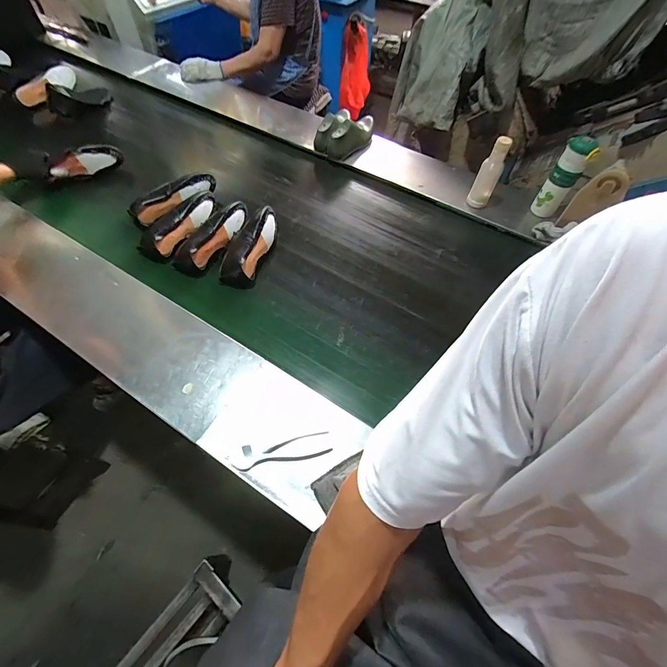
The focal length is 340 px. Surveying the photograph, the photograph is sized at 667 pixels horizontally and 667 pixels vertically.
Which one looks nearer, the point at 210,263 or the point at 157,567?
the point at 210,263

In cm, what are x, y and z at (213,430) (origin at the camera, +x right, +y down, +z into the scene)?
(-24.1, 19.5, 68.6)

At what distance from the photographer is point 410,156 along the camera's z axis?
4.122 feet

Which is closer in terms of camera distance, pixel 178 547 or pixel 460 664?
pixel 460 664

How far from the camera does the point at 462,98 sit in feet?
4.450

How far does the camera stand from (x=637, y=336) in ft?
0.542

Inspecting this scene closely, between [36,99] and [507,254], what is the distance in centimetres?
188.5

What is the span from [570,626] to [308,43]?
6.660ft

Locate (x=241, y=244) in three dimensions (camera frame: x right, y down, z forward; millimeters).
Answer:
(-247, -237, 908)

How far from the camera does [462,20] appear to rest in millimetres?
1283

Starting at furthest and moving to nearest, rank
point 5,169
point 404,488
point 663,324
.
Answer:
point 5,169 > point 404,488 > point 663,324

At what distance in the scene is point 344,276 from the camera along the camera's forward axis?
3.172ft

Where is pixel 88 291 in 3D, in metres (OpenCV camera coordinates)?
(-0.630, -0.108, 0.873)

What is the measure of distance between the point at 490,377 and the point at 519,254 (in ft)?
3.051

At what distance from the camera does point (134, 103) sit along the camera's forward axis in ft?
5.035

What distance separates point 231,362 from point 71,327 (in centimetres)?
39.4

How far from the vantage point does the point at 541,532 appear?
0.268 m

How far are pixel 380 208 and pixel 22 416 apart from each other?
1.184 m

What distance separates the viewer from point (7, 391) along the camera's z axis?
0.836 m

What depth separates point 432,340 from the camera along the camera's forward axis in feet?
2.827

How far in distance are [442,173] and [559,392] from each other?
48.59 inches

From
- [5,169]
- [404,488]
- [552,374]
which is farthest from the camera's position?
[5,169]

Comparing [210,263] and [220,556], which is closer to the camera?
[210,263]
